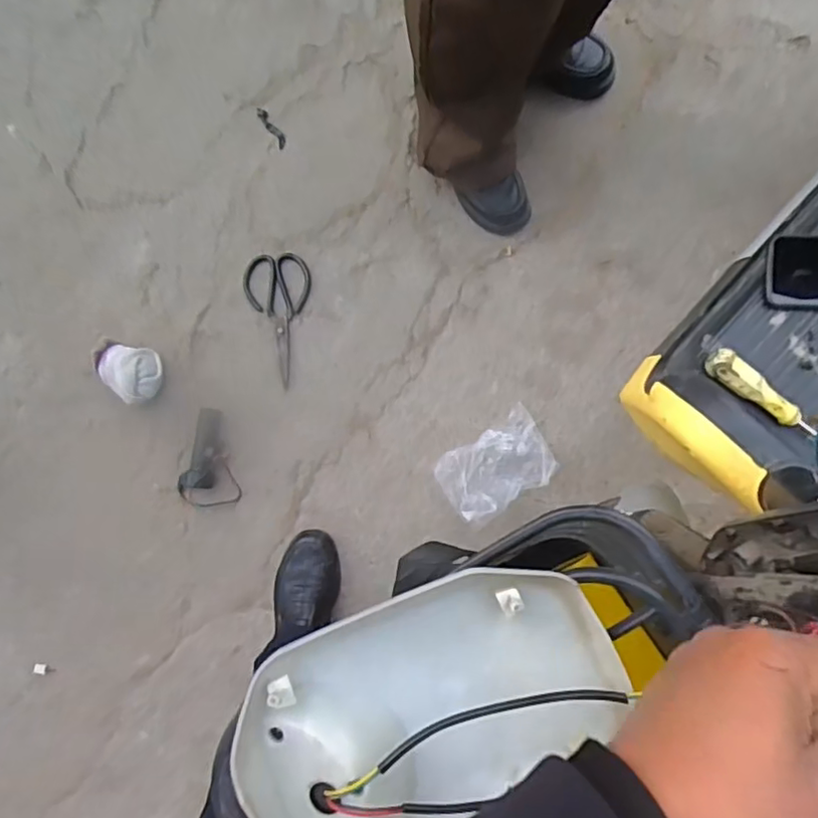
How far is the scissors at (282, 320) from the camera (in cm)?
103.8
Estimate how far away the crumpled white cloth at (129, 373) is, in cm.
104.2
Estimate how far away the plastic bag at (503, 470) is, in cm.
98.5
